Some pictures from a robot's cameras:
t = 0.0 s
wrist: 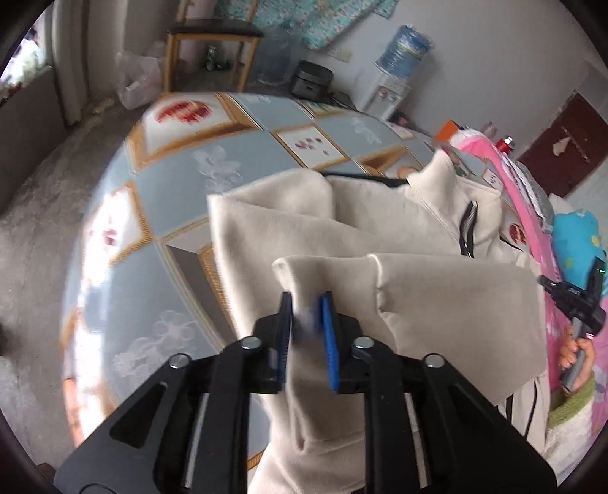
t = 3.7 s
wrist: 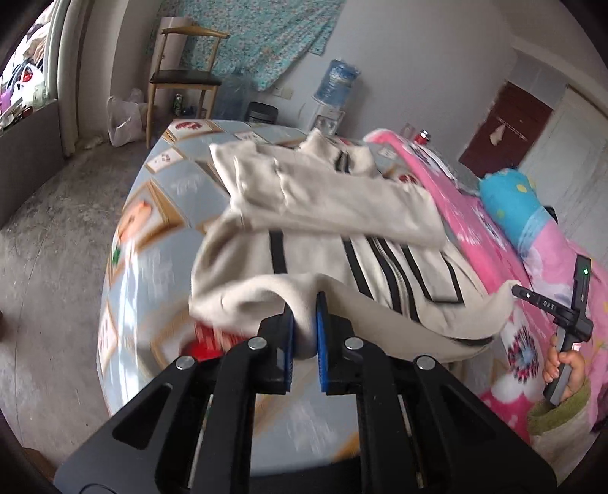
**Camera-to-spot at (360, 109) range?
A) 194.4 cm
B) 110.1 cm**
A

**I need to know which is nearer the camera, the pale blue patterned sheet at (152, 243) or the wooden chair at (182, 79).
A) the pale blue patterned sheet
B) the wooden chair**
A

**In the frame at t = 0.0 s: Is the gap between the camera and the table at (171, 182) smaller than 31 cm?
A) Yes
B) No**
A

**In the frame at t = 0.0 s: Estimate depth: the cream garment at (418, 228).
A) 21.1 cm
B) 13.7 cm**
A

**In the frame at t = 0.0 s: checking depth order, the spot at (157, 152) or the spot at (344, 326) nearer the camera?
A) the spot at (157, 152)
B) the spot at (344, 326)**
B

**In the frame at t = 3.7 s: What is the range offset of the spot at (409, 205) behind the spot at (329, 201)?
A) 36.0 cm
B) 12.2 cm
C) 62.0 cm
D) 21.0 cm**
B

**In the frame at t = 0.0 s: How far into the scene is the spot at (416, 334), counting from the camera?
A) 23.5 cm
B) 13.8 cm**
B

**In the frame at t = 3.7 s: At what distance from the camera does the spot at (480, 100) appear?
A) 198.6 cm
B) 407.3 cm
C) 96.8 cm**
A

